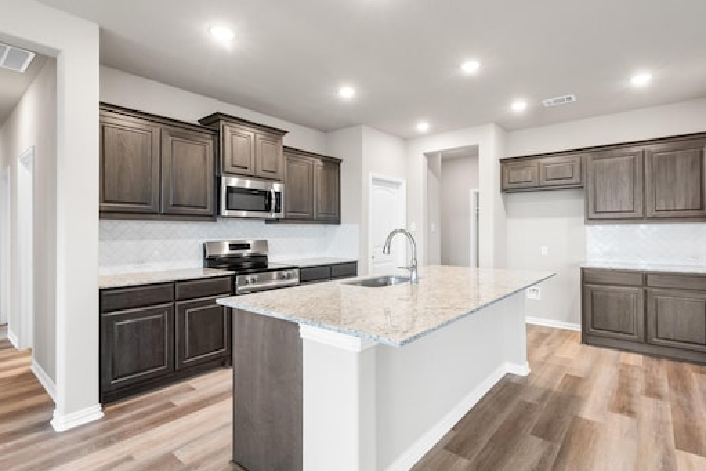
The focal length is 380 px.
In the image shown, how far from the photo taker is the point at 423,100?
13.6 ft

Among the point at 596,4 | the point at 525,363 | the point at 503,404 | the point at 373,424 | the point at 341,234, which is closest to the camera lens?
the point at 373,424

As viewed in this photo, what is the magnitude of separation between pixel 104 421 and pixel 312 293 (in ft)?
5.71

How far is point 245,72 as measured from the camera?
11.4 ft

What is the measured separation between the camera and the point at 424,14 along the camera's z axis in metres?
2.49

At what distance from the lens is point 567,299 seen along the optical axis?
485 centimetres

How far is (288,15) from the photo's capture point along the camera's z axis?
2.57 m

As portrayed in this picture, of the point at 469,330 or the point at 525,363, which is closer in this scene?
the point at 469,330

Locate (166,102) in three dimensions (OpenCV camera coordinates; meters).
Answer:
(-1.83, -1.31, 3.83)

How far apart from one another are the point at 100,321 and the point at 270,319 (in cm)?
164

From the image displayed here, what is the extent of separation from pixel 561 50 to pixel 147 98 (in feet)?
12.1

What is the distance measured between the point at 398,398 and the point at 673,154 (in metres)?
3.97

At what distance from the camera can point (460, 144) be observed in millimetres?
5282

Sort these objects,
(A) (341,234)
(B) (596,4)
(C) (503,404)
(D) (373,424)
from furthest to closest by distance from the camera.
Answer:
(A) (341,234), (C) (503,404), (B) (596,4), (D) (373,424)

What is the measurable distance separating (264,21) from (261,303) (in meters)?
1.97

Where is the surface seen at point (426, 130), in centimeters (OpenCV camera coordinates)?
(106, -151, 538)

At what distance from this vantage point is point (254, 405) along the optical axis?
199 centimetres

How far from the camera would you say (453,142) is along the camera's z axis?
535 cm

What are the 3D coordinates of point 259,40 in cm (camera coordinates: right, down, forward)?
(-71, -148, 291)

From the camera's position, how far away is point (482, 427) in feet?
7.99

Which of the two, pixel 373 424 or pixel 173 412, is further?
pixel 173 412

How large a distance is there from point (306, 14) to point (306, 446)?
2546 mm
